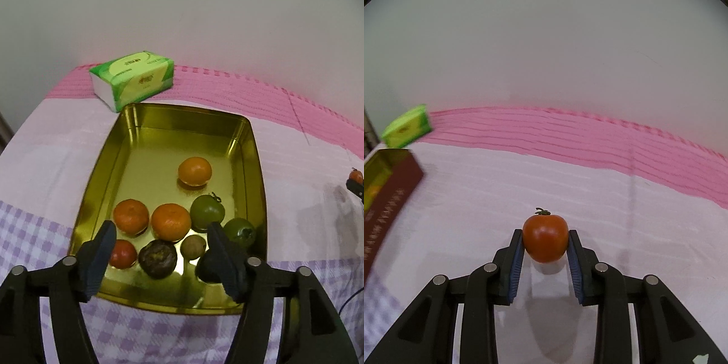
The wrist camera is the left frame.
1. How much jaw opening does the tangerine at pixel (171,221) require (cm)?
about 3.8 cm
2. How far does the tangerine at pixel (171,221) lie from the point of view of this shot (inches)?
about 6.8 in
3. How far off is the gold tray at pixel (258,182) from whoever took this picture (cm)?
about 17.9 cm
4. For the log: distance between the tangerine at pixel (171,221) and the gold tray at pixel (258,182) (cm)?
about 10.2 cm
